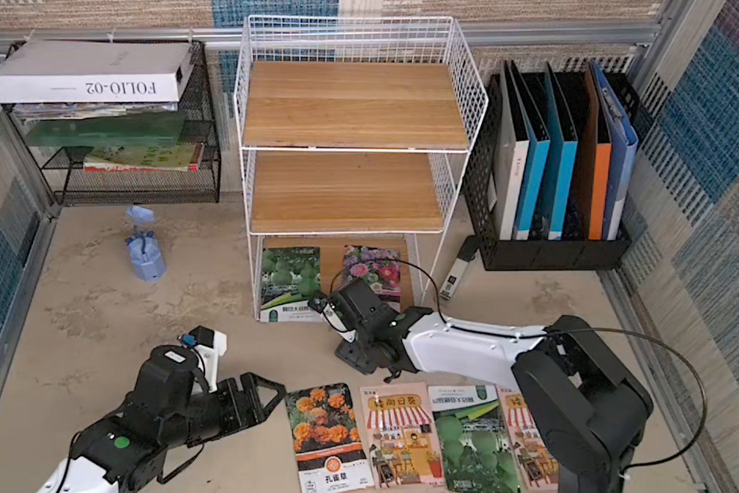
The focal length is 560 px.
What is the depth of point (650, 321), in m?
1.048
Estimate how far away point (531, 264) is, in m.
1.082
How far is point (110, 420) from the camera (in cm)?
63.1
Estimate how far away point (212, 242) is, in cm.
115.9
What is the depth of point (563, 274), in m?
1.088
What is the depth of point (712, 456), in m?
0.896
